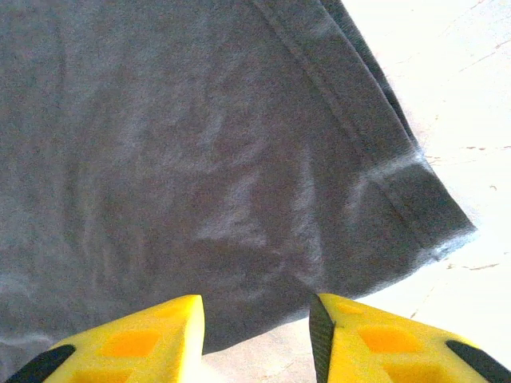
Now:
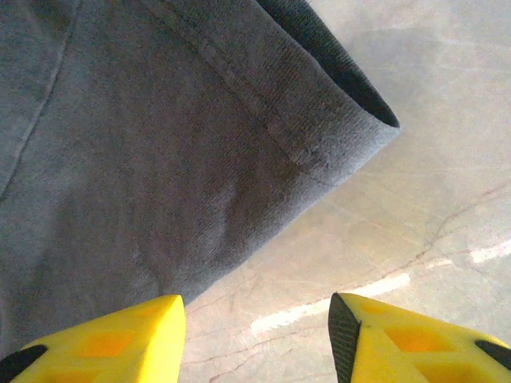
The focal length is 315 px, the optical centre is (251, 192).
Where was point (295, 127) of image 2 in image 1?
out of view
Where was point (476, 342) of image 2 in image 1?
on the gripper
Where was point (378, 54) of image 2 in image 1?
out of view
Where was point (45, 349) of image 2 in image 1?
on the gripper
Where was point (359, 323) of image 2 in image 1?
on the gripper
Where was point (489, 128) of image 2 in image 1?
out of view
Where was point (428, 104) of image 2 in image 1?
out of view
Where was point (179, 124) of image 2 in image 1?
out of view
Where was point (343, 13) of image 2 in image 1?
out of view
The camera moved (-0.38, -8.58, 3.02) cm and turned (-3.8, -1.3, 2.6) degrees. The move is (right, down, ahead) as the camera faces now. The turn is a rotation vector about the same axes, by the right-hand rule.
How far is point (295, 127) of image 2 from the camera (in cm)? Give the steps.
Match in image 1: out of view, so can't triangulate
Depth ≈ 9.2 cm
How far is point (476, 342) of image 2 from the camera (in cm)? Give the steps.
Match in image 1: it moves with the camera, so can't triangulate
Depth ≈ 6.2 cm
